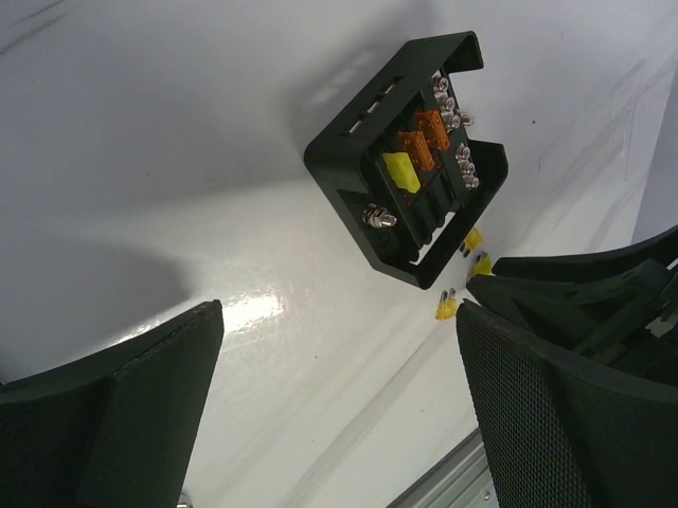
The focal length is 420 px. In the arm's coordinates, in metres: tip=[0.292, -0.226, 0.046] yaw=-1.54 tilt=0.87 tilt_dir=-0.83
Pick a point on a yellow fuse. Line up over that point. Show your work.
Yellow fuse: at (398, 164)
Going straight down, the gripper lands at: (263, 274)
Gap right in the image ≈ 0.046 m
Gap up in the image ≈ 0.046 m
Image right, in the arm's axes = (cos(yaw), sin(yaw)) = (cos(-1.54), sin(-1.54)) = (0.031, -1.000)
Image up, in the arm's axes = (-sin(yaw), cos(yaw)) = (1.000, 0.031)
Move = gap right · image right + gap up · image up = 0.046 · (0.031, -1.000) + 0.046 · (1.000, 0.031) = (0.047, -0.045) m
Target = tip + move = (0.292, -0.226) + (0.047, -0.045) = (0.339, -0.271) m
Length of the move = √(0.047² + (-0.045)²) = 0.065 m
Lined up to begin with (within 0.02 m)? 0.065 ≥ 0.02, so no
